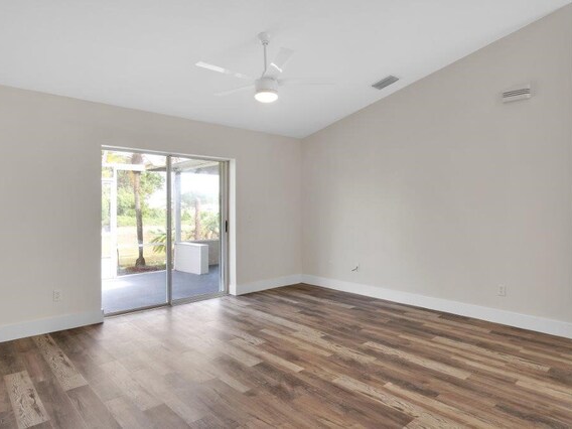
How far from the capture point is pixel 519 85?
13.2 ft

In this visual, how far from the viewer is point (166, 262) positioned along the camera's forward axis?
16.9 ft

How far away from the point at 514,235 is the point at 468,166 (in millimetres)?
992

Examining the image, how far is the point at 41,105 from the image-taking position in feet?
13.3

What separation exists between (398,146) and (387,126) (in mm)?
376

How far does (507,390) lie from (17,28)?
4855mm

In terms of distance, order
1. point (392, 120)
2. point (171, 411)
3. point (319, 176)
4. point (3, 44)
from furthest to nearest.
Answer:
1. point (319, 176)
2. point (392, 120)
3. point (3, 44)
4. point (171, 411)

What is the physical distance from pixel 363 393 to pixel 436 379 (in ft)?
2.19

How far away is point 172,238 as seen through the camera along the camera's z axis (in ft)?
17.2

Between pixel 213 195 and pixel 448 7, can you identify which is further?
pixel 213 195

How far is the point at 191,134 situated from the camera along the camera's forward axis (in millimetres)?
5248

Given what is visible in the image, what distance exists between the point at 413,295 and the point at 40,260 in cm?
472

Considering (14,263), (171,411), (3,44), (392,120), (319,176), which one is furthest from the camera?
(319,176)

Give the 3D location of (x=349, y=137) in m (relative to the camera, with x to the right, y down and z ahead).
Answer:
(1.07, -1.28, 5.88)

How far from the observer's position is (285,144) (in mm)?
6502

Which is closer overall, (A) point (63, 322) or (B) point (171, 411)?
(B) point (171, 411)

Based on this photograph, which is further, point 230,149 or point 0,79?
point 230,149

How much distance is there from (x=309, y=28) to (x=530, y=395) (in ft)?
12.0

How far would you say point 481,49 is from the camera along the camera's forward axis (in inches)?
170

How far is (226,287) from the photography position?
5.86m

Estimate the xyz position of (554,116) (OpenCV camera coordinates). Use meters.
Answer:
(2.90, -1.06, 3.77)

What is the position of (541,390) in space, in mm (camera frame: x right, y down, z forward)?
(1935, 1331, 2645)

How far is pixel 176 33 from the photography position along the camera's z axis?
328 cm
